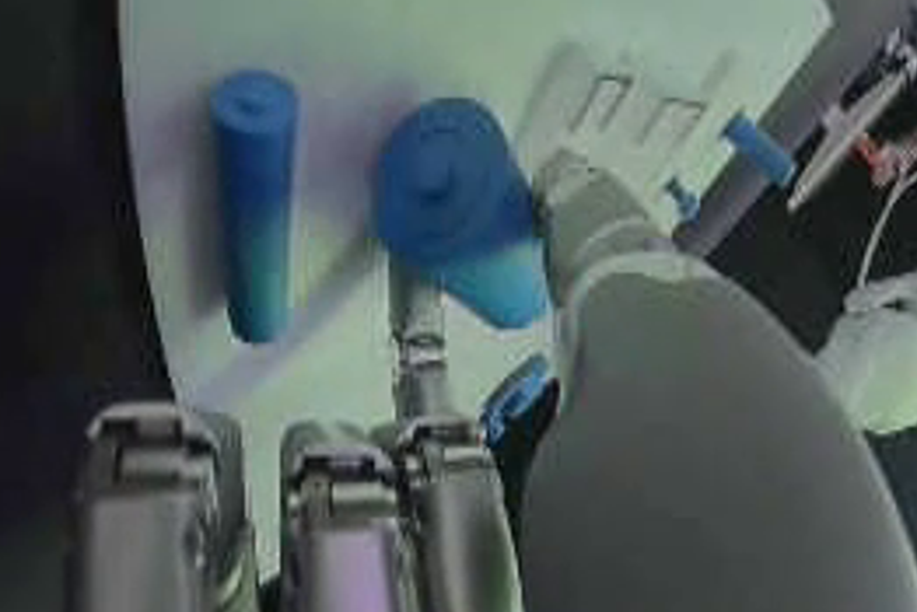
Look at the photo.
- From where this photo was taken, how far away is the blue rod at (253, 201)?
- The camera is 7 centimeters from the blue rod at (253, 201).
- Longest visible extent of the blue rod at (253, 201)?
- I'd say 5 centimeters.
